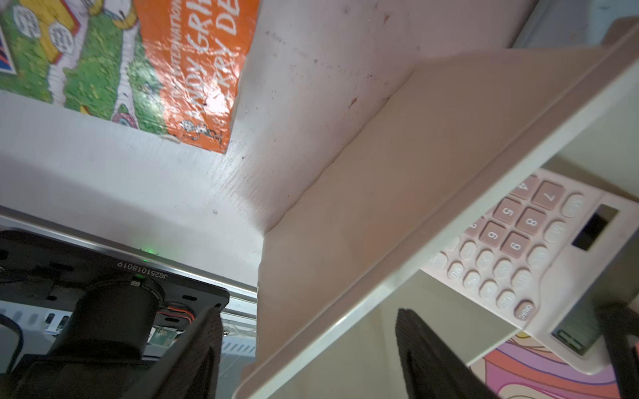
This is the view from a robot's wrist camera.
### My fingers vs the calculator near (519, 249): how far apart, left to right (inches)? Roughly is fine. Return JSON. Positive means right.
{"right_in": 7}

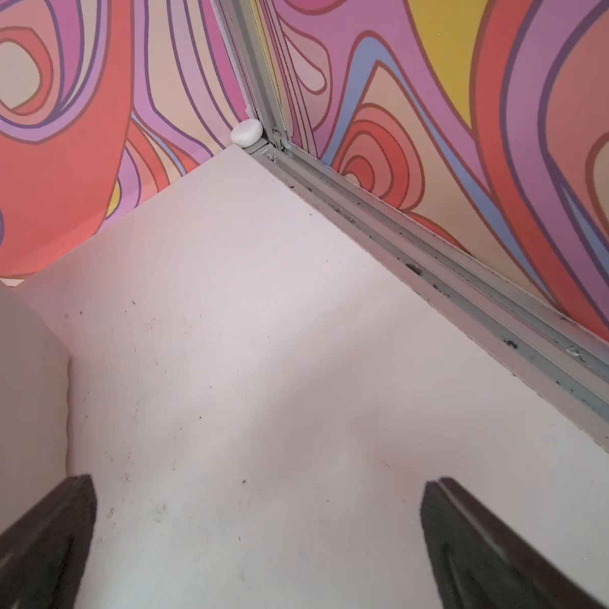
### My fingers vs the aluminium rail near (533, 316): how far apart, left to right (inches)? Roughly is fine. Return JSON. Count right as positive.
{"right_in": 8}

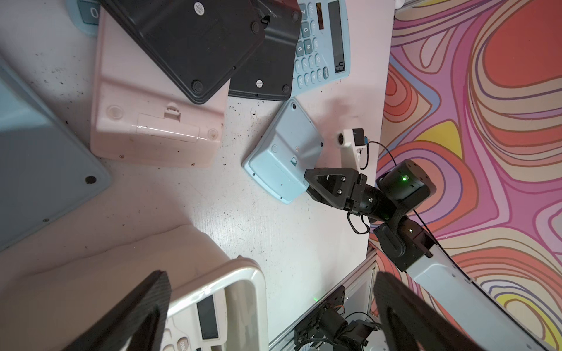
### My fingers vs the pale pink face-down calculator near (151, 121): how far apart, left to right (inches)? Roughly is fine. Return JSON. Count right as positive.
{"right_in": -5}

